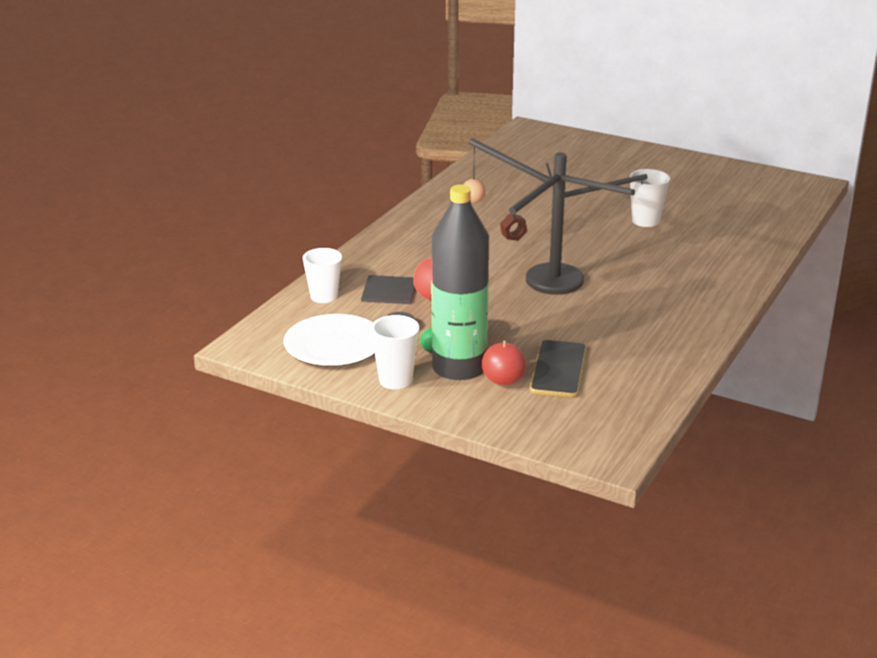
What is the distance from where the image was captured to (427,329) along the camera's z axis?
218.2cm

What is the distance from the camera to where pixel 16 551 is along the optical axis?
8.811ft

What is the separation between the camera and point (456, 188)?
78.73 inches

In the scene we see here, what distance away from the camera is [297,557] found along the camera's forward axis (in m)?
2.670

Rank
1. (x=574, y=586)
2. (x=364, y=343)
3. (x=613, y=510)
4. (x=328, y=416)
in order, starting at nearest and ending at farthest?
1. (x=364, y=343)
2. (x=574, y=586)
3. (x=613, y=510)
4. (x=328, y=416)

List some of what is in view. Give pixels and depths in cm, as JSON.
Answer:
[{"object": "cup", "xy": [395, 350], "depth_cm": 205.1}]

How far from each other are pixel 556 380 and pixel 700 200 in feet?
2.523

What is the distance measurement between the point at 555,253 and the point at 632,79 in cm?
72.6

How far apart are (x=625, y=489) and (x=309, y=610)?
88.8 cm

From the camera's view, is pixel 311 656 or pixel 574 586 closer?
pixel 311 656

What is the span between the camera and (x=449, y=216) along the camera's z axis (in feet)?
6.583

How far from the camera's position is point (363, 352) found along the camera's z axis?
2.171 metres

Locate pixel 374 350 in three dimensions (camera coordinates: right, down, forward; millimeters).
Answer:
(-104, 35, 2169)

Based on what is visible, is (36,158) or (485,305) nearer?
(485,305)

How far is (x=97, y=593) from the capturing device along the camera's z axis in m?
2.577

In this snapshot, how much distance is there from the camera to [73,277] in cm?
369.5

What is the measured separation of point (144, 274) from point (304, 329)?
5.234ft

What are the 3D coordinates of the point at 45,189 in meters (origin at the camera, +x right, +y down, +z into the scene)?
(-1.235, -0.438, 4.200)
